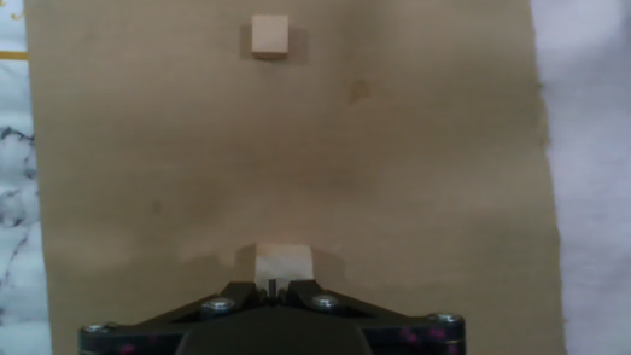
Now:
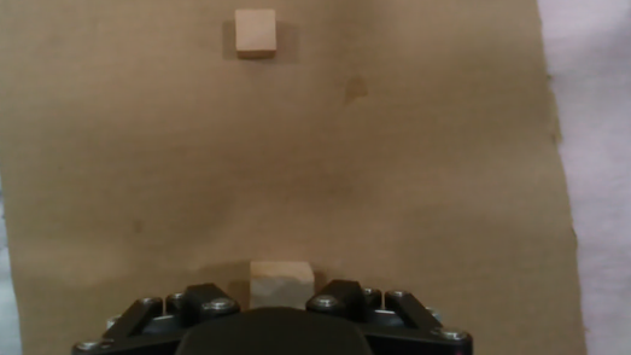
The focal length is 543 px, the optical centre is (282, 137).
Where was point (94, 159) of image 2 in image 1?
[120, 145]
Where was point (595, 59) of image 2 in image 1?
[584, 71]
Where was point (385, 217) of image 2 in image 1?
[382, 209]
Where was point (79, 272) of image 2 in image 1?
[102, 246]
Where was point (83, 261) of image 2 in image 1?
[107, 236]
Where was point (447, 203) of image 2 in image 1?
[439, 198]
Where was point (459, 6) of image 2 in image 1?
[457, 17]
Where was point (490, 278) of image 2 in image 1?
[477, 269]
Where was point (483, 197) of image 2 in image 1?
[473, 194]
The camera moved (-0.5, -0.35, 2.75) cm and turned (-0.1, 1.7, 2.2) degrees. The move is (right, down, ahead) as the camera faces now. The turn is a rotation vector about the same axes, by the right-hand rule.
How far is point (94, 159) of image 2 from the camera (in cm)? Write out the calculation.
In image 1: (120, 145)
Lens distortion: small
Corrected for the turn = (120, 145) rotated by (0.1, -1.7, -2.2) degrees = (103, 151)
Shift in x = 103 - 94 = 9 px, too small to triangulate
Estimated depth ≈ 27.9 cm
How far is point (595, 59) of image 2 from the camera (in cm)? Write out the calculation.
In image 1: (584, 71)
Lens distortion: small
Corrected for the turn = (584, 71) rotated by (0.1, -1.7, -2.2) degrees = (561, 60)
Shift in x = 561 - 595 = -34 px
Pixels from centre = 561 - 282 = 279 px
Depth = (focal length * move right - pixels from centre * move ahead) / shift = (543 * (-0.5) - 279 * 2.75) / (-34) = (-271.5 - 767.25) / (-34) = -1038.75 / (-34) = 30.6 cm
